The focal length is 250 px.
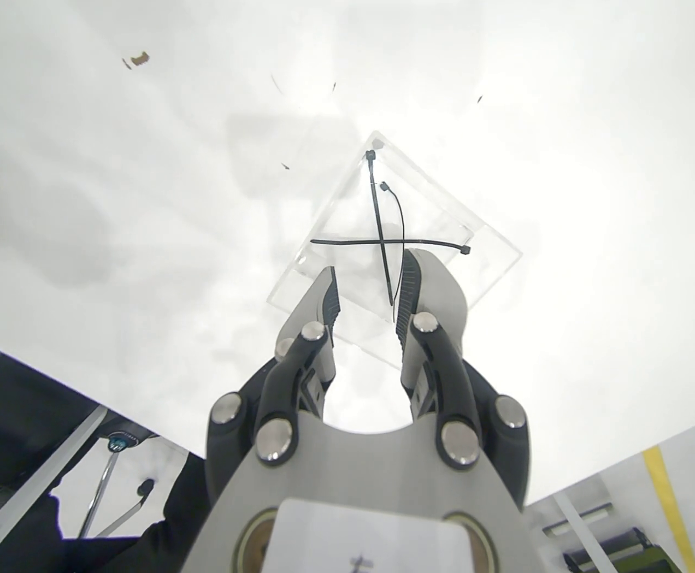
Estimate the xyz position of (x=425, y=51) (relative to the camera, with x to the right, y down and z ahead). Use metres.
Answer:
(0.038, -0.116, 0.108)

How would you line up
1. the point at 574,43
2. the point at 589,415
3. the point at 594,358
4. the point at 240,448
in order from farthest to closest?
the point at 589,415, the point at 594,358, the point at 574,43, the point at 240,448

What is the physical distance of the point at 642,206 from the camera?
0.137m

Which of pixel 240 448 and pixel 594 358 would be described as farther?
pixel 594 358

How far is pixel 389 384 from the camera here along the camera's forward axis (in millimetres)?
210

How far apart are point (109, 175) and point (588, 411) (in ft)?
1.354

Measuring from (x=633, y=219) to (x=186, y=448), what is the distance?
1.304 feet

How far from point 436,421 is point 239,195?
145 mm

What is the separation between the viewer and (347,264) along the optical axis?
0.527ft

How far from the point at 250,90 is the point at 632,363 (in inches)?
13.80

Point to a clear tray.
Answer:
(490, 238)

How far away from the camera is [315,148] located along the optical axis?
12.9cm

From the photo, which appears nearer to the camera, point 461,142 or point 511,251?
point 461,142

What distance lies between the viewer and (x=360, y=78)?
0.374 feet

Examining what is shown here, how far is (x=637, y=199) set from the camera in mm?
135

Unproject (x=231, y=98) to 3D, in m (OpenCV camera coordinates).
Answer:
(-0.057, -0.095, 0.121)

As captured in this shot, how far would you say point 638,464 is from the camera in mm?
1368

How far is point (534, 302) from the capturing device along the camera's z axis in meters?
0.172
